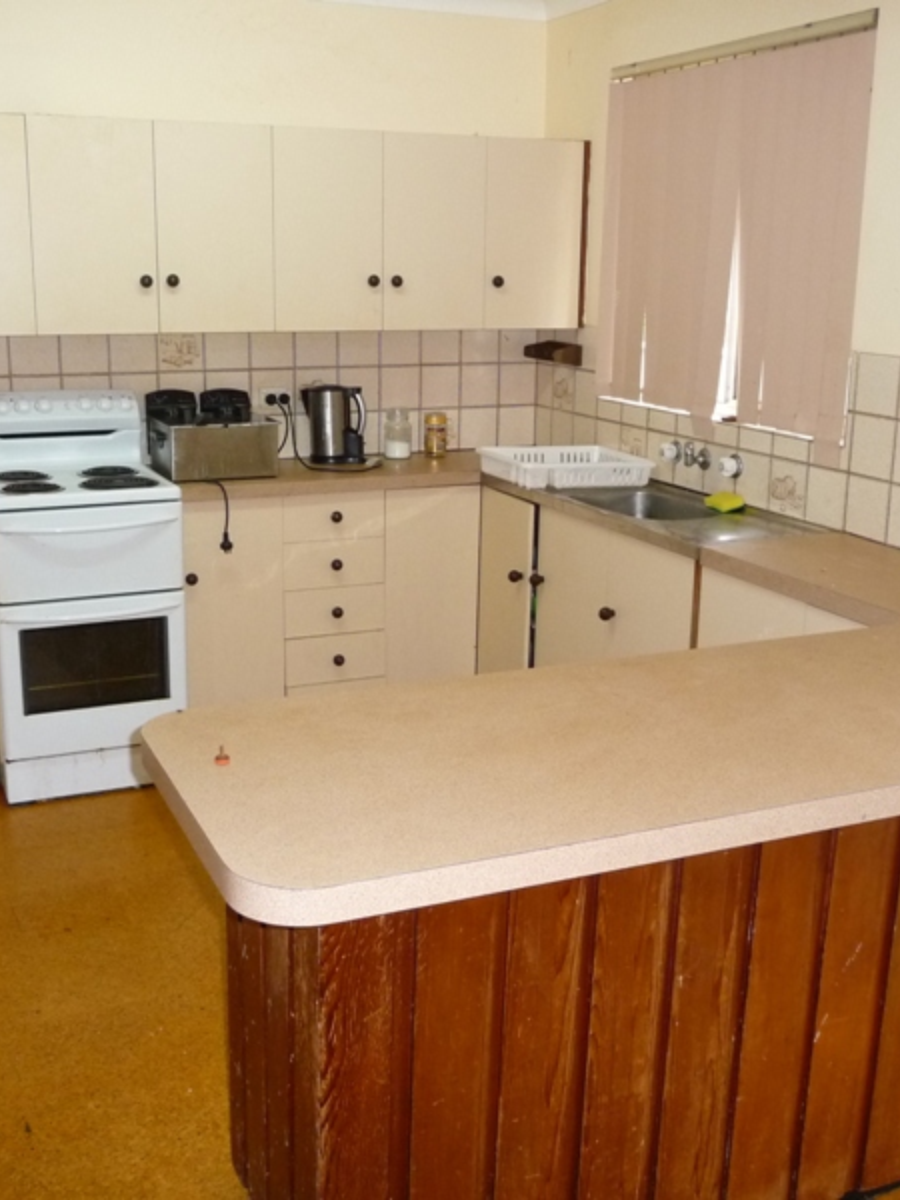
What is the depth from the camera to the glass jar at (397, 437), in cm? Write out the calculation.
Opposite edges: (397, 408), (398, 460)
True span across the line of sight ≈ 17.9 cm
Apparent span = √((398 - 397)² + (460 - 408)²) = 52 px
Focal length ≈ 1300 px
Depth = focal length · true span / apparent span = 1300 · 17.9 / 52 = 447.5 cm
